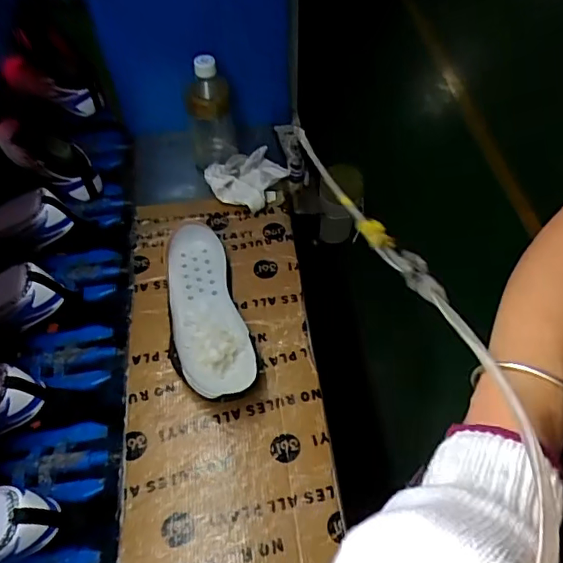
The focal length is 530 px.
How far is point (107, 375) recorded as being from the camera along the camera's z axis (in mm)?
696

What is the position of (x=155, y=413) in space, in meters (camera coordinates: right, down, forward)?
(-0.148, 0.155, 0.625)

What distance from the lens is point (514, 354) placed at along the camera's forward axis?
0.303m

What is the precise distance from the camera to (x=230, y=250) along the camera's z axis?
75.4cm

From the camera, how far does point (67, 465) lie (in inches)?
24.51

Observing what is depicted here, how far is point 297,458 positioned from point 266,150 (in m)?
0.465

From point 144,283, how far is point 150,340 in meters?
0.093

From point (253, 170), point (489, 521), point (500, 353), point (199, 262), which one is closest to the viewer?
point (489, 521)

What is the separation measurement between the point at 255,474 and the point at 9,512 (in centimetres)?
24.3

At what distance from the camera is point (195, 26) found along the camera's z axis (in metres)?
0.990

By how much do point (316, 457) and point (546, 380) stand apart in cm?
36.0

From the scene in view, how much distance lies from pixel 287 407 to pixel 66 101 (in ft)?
2.205

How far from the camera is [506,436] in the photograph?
265 mm

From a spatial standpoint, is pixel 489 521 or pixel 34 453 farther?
pixel 34 453

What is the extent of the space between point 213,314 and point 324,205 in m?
0.298

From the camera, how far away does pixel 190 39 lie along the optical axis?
1025 mm

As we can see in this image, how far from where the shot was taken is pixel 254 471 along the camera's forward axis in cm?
58.9

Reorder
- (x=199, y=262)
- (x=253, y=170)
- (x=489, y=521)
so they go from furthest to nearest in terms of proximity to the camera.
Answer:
(x=253, y=170) → (x=199, y=262) → (x=489, y=521)

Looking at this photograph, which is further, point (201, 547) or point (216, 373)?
point (216, 373)

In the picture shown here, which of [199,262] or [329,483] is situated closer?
[329,483]

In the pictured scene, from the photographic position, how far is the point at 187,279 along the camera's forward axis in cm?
70.1

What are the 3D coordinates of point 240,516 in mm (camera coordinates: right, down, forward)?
(-43, 247, 560)

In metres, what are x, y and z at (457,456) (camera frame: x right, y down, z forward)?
(0.088, 0.087, 0.266)
